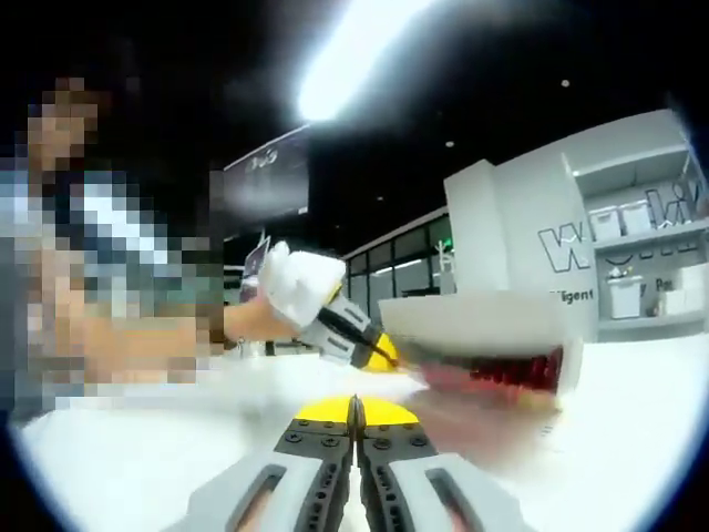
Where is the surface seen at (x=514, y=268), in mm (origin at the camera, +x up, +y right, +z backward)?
(193, 1740, -2126)

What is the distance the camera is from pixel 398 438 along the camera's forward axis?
0.069 metres

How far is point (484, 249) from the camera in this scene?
227.9 cm

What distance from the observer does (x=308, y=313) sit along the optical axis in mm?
222

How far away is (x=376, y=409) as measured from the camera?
0.094 metres

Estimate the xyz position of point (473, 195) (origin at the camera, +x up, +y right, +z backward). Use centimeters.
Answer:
(106.8, 139.6, -235.9)

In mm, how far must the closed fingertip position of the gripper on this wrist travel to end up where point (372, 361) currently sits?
160

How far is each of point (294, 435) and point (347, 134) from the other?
2.527m

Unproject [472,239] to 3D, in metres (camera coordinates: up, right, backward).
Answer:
(0.533, 1.350, -2.418)

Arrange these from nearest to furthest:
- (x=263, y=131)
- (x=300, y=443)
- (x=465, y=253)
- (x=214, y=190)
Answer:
(x=300, y=443) < (x=214, y=190) < (x=263, y=131) < (x=465, y=253)

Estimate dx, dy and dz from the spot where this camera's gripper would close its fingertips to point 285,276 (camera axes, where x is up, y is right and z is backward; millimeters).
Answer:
(65, -79, -94)

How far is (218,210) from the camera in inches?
33.20

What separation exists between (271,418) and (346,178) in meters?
3.040

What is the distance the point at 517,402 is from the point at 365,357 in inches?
8.79

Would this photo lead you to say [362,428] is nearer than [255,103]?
Yes

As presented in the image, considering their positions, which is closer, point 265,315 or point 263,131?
point 265,315

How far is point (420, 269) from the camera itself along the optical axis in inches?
163.64

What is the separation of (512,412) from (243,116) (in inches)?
100.10

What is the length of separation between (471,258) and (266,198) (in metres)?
2.378

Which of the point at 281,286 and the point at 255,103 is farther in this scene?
the point at 255,103

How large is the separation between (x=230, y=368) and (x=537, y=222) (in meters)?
2.745

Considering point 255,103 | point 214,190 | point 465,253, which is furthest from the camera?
point 465,253

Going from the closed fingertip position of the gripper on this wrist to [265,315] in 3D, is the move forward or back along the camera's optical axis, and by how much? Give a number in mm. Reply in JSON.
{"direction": "forward", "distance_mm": 117}

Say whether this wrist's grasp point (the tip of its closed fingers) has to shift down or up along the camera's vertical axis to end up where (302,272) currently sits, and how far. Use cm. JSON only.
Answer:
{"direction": "up", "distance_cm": 6.9}

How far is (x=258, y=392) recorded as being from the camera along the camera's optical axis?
0.360m

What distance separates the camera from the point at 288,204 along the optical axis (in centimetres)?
66.0

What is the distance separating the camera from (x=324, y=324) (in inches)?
10.51
